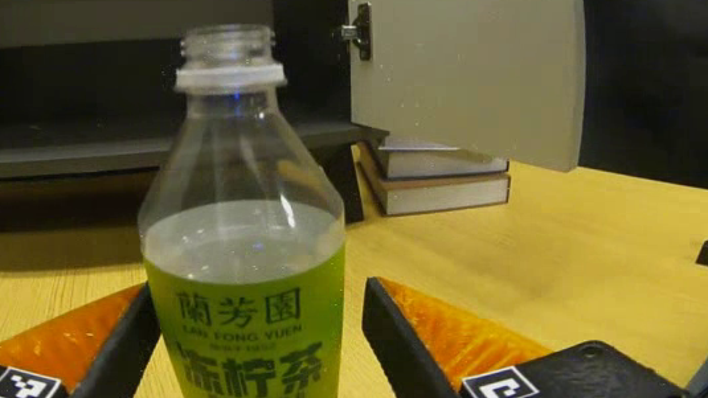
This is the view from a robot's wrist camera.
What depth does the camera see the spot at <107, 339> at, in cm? Looks like 10.2 cm.
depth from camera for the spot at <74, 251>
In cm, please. Approximately 36.3 cm.
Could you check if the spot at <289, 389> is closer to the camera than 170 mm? yes
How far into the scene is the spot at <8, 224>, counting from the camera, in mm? Looks like 379 mm.
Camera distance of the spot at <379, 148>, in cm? Approximately 51.5 cm.
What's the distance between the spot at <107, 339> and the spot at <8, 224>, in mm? It's about 431 mm.
